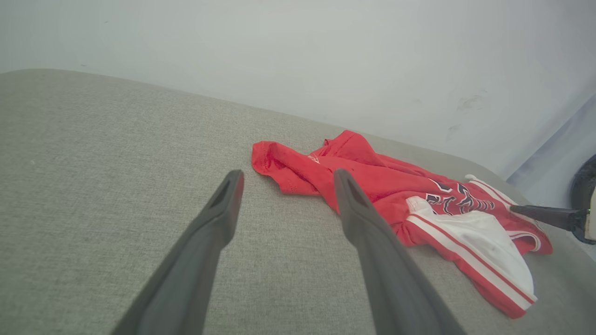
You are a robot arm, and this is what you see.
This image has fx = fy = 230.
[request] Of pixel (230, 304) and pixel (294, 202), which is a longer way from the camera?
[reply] pixel (294, 202)
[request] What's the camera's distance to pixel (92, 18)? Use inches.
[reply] 19.0 inches
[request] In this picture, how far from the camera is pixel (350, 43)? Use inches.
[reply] 23.0 inches
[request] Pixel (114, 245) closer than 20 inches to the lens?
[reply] yes
